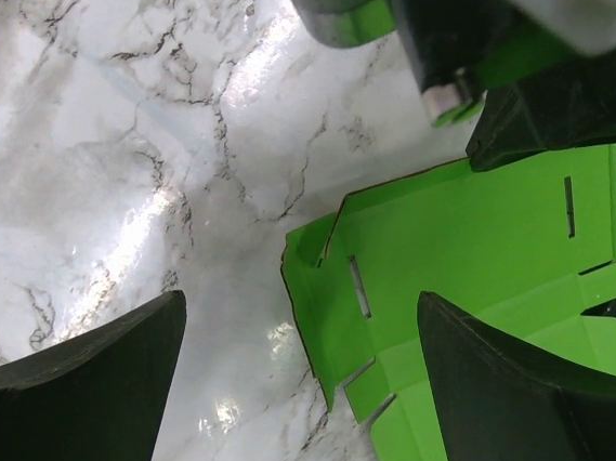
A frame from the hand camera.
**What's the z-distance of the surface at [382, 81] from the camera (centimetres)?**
20.5 cm

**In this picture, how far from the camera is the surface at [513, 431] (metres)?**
0.073 m

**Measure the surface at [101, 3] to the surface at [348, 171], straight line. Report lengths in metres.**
0.127 m

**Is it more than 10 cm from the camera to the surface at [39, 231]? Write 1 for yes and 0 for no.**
1

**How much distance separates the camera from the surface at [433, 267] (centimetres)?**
21.4 cm

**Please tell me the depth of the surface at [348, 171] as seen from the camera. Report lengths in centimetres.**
20.6 cm

